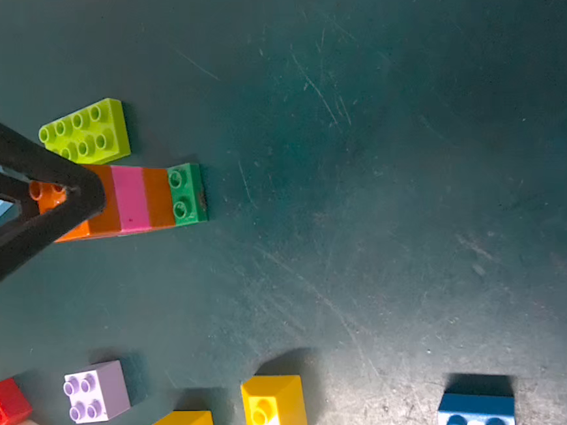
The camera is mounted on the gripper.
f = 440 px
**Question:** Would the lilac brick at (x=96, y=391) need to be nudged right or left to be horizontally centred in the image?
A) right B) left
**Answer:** A)

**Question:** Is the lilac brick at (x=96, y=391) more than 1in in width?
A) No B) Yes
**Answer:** B)

